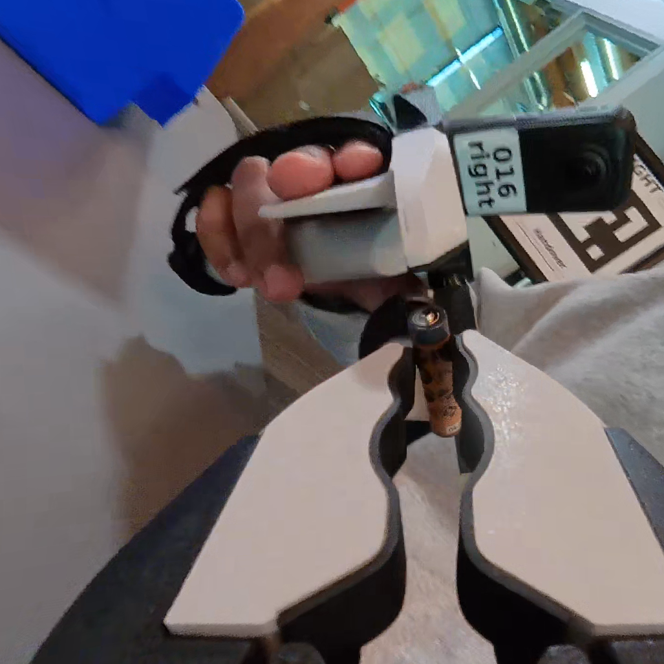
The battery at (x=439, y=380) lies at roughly 13.2 cm from the camera.
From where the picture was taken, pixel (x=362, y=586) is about 6.6 cm away.
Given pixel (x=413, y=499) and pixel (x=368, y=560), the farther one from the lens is pixel (x=413, y=499).
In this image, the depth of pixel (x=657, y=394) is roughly 26.3 cm.
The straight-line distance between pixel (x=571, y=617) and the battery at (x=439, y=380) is 7.9 cm.
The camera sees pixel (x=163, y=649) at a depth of 6.3 cm.
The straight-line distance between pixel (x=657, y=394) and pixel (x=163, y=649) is 28.6 cm.
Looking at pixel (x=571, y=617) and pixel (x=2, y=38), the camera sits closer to pixel (x=571, y=617).
